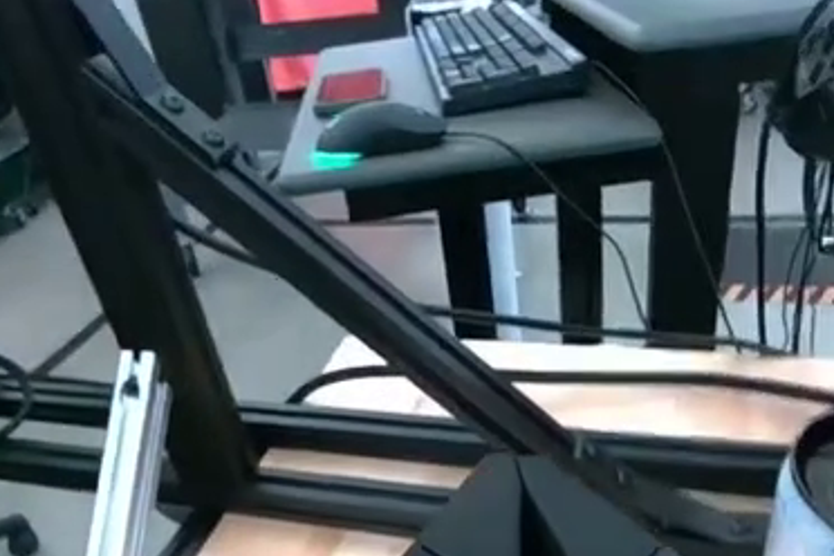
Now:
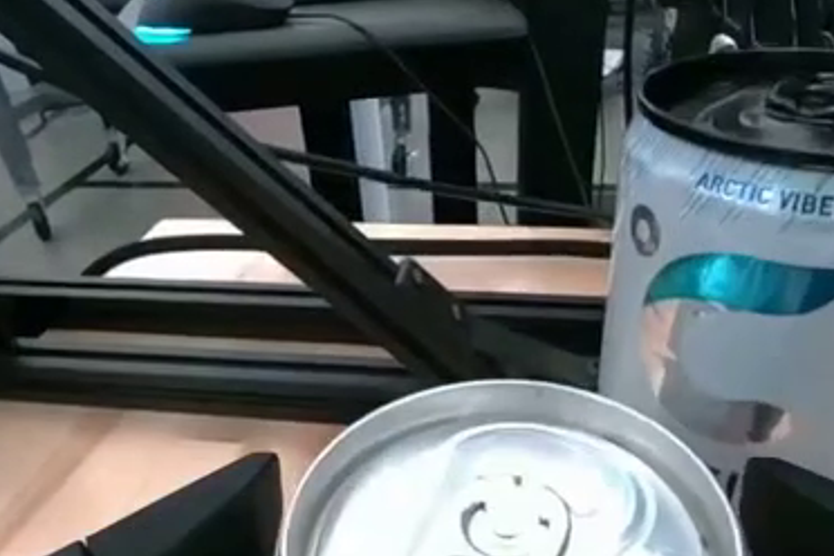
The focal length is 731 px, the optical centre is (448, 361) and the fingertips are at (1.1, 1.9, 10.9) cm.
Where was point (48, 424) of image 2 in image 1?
[288, 538]
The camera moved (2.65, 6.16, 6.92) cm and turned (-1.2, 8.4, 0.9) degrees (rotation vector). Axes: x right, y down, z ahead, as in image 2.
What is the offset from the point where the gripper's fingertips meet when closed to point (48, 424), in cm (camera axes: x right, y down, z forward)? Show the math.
In image 1: (288, 538)
Lens distortion: small
Corrected for the turn = (288, 538) rotated by (1.2, -8.4, -0.9) degrees = (175, 533)
Disparity in x = 175 - 48 = 127 px
Pixels from centre = 175 - 448 = -273 px
Depth = (focal length * move right - pixels from centre * move ahead) / disparity = (731 * 2.65 - (-273) * 6.92) / 127 = (1937.15 - (-1889.16)) / 127 = 3826.31 / 127 = 30.1 cm
Right of the camera: about -16.6 cm
Down from the camera: about 2.7 cm
Offset = (right, down, depth) - fingertips = (-16.6, 2.7, 30.1) - (1.1, 1.9, 10.9) = (-17.7, 0.8, 19.2) cm
If I closed now, would that point be between the fingertips? no
